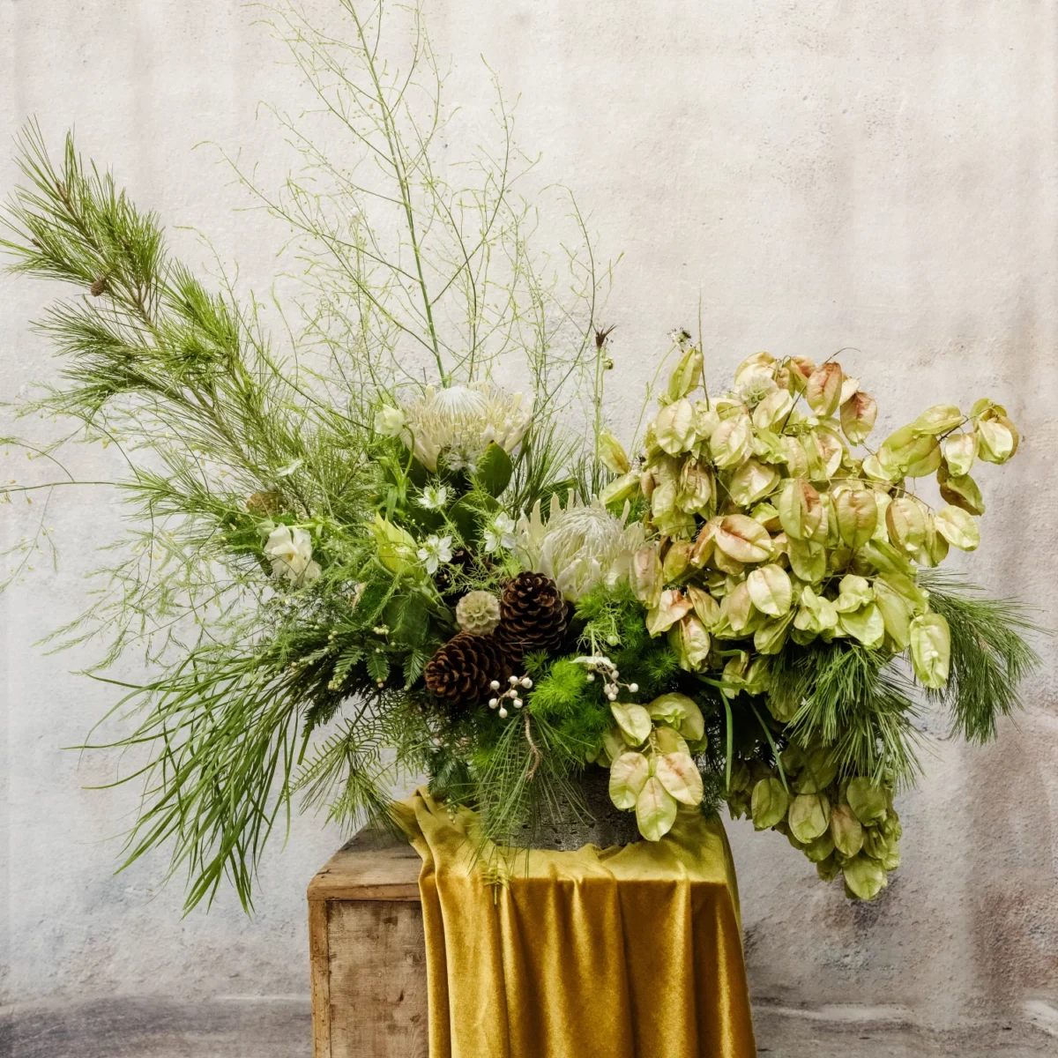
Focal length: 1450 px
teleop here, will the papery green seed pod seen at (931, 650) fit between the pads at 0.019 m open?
No.
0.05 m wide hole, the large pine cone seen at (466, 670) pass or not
No.
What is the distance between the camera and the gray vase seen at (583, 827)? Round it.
1.4 m.
